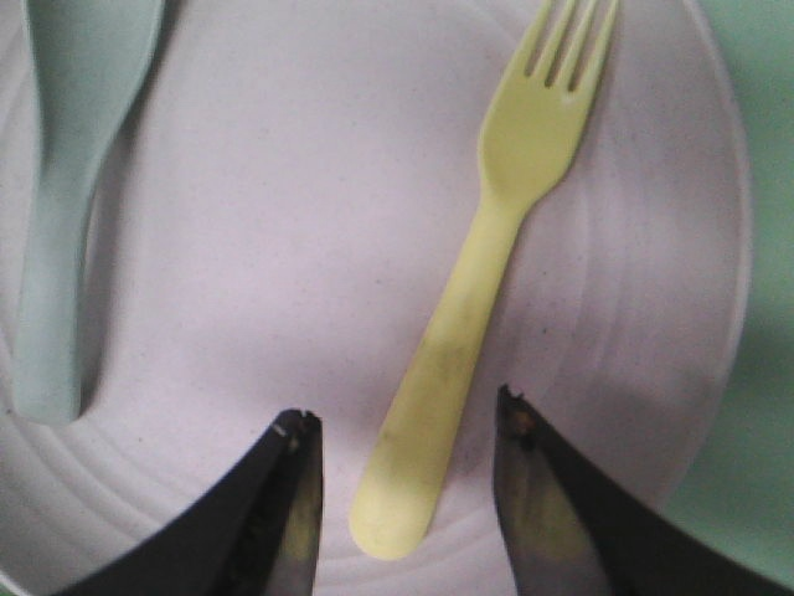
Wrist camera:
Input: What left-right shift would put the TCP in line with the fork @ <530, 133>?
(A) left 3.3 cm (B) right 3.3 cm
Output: (B)
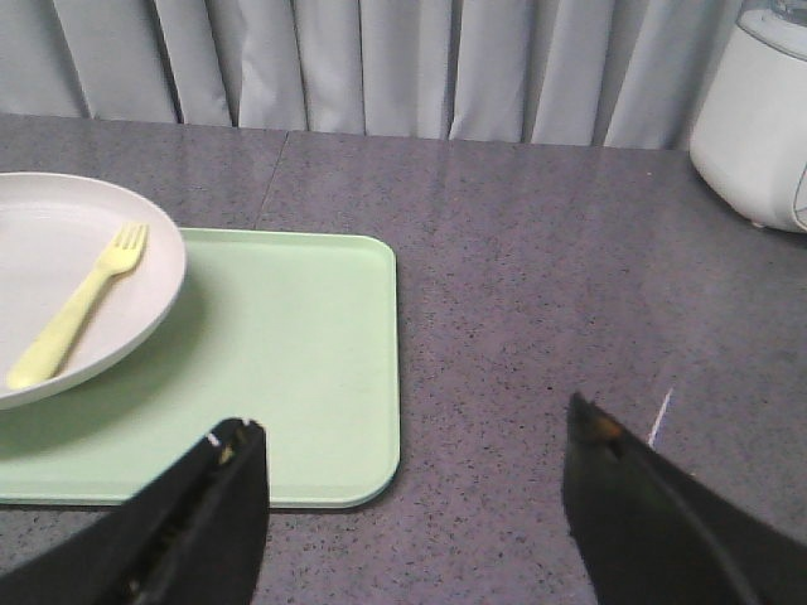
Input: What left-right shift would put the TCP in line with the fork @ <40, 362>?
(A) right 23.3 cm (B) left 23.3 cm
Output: (B)
